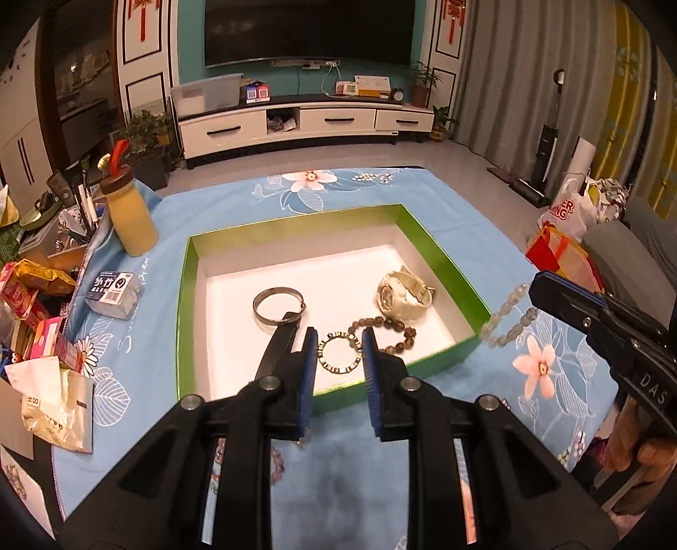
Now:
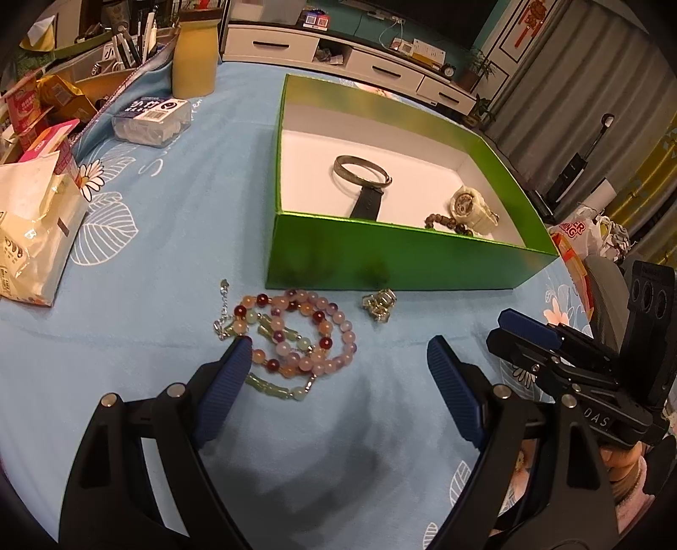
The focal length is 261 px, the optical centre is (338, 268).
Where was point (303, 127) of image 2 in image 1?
[227, 270]
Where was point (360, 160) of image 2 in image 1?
[278, 289]
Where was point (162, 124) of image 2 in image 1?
[120, 304]
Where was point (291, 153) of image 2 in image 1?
[220, 301]
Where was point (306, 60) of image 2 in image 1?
[262, 134]
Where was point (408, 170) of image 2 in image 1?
[332, 274]
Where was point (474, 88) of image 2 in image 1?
[428, 102]
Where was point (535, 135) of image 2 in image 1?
[501, 123]
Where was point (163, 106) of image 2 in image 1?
[116, 284]
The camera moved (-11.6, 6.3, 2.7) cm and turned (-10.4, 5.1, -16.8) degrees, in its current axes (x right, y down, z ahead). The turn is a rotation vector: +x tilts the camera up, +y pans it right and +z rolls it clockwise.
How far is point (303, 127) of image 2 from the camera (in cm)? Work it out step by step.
In image 1: (227, 270)
Lens distortion: too large to triangulate
Estimated depth ≈ 26.6 cm
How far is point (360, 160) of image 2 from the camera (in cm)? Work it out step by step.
In image 1: (278, 289)
Lens distortion: too large to triangulate
Estimated depth ≈ 26.7 cm
